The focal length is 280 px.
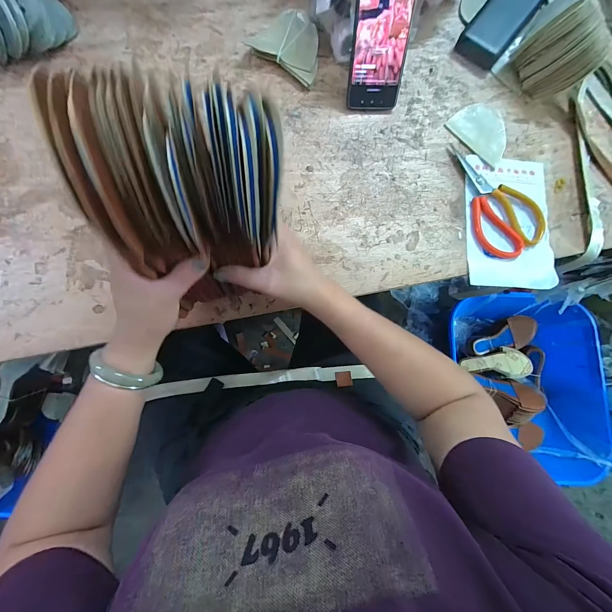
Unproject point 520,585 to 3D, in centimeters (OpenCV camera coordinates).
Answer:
(11.5, 15.0, 15.1)

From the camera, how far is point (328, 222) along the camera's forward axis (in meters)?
0.410

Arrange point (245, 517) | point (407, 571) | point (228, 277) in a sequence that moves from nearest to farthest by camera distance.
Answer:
point (407, 571)
point (245, 517)
point (228, 277)

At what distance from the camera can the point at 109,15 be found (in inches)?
17.55

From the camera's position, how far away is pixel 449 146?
44.2 cm

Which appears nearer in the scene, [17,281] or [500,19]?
[17,281]

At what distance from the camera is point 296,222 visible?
0.407 meters

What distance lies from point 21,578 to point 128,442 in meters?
0.114

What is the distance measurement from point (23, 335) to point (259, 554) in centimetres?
39.4

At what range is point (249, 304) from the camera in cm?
38.2

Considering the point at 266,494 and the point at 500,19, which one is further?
the point at 500,19

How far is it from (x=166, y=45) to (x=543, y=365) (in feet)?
4.391

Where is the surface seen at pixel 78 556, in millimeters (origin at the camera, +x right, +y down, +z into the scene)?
(-192, 211, 237)

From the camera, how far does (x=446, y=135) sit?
1.468 ft

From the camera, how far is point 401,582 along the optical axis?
0.156 m

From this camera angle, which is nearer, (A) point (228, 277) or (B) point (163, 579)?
(B) point (163, 579)

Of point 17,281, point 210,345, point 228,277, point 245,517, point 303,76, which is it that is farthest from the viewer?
point 210,345

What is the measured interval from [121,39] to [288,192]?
362mm

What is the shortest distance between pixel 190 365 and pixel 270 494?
15.96 inches

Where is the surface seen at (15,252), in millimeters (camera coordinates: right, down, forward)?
(-386, -71, 374)

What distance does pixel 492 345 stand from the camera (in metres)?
0.973

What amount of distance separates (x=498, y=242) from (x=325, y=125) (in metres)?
0.317

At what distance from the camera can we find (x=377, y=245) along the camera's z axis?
40.8 cm
